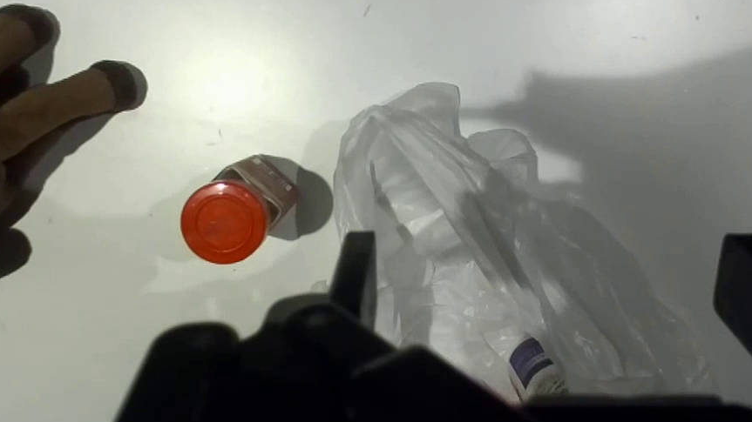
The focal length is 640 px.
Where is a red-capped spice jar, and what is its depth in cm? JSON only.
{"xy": [238, 205], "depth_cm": 33.0}
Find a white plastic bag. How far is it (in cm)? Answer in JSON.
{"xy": [505, 269], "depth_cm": 42.5}
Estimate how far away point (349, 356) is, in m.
0.103
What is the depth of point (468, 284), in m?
0.436
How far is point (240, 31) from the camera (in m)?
0.427
